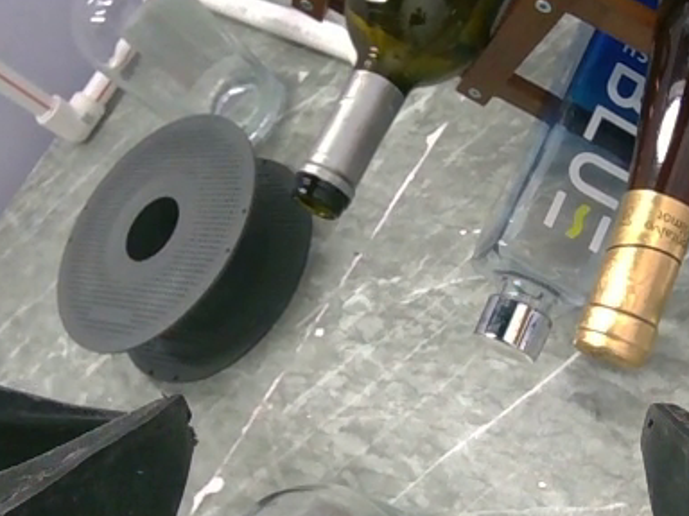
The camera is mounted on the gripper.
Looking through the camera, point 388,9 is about 0.382 metres away.
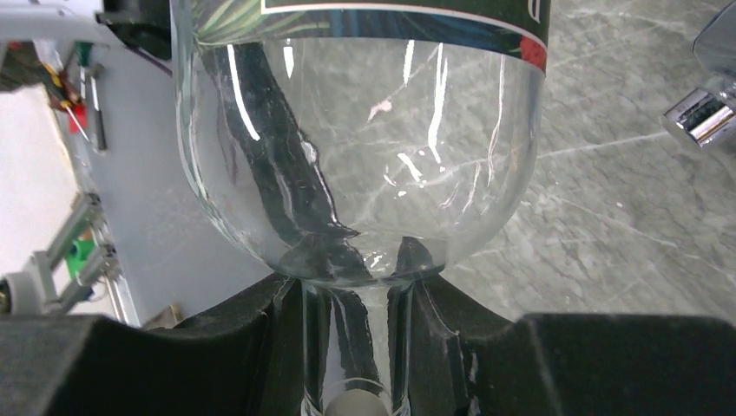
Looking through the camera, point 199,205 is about 0.582 metres away.
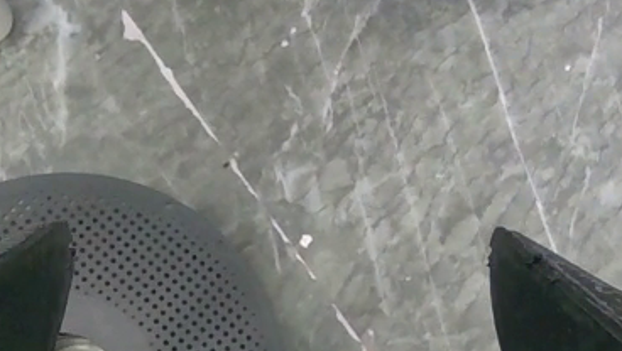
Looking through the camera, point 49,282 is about 0.139 metres away.
